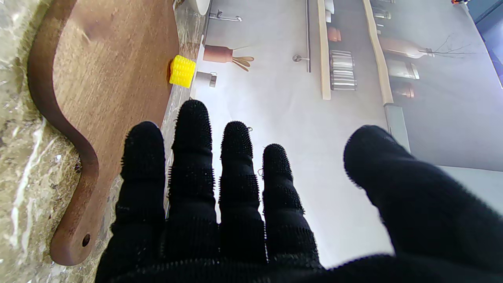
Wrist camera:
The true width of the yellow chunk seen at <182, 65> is 1.5 in.
